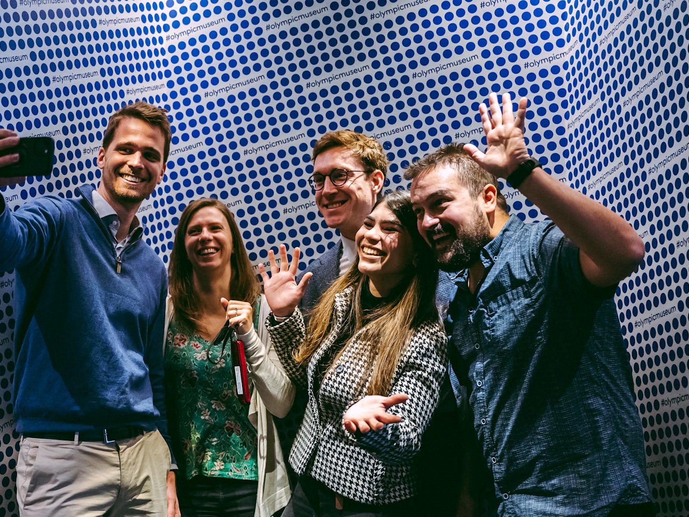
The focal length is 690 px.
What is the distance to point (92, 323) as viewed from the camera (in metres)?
2.82

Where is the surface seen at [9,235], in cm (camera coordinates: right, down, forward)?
(-121, -8, 242)

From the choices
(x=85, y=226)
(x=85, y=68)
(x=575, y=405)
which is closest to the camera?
(x=575, y=405)

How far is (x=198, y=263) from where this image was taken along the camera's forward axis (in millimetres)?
3390

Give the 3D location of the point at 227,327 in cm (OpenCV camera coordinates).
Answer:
(-56, 33, 329)

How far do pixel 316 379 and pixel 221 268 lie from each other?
2.82ft

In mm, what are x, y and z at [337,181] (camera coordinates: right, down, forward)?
(-38, -384, 3453)

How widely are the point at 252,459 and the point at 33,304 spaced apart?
3.92 ft

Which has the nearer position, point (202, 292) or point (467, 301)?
point (467, 301)

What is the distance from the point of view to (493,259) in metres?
2.59

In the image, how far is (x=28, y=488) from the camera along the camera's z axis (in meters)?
2.69

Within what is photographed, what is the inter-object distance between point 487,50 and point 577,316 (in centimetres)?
203

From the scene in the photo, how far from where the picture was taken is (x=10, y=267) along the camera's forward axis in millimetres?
2567

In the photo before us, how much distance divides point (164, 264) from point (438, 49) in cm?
199

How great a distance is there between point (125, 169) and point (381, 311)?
1330 mm

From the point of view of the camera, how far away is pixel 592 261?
7.24 feet

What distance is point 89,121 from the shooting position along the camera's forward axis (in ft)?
12.1

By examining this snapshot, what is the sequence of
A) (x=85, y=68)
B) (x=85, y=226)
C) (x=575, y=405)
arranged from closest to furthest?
(x=575, y=405)
(x=85, y=226)
(x=85, y=68)

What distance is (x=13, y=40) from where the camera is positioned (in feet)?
10.7

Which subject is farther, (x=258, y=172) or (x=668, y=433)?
(x=258, y=172)

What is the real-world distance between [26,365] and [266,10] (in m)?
2.45

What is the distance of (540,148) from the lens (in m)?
3.84

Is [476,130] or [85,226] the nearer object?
[85,226]
